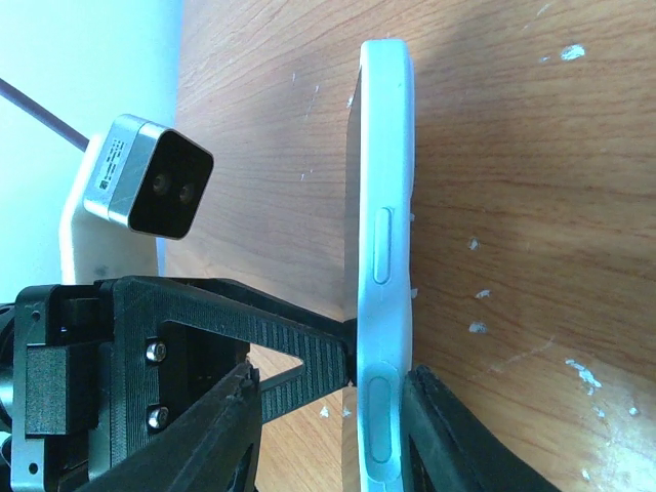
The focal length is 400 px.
- Distance of point [404, 37] relative to the point at [384, 205]?
- It comes to 10.4 centimeters.
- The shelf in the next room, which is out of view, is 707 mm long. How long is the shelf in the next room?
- 707 mm
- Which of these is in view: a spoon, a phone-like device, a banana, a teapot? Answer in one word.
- Device
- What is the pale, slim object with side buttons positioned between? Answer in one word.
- Fingers
- From where the camera sits, does point [313, 458] lie nearer than the point at [384, 205]? (yes/no)
- No
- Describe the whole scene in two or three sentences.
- A black robotic gripper has its fingers on either side of a slim, pale device with rounded buttons along its edge, which looks like a phone. Behind it is a brown wood-grain surface with scattered pale chips and scuffs. At the left, a small silver and black camera-like unit sits near a pale bluish area.
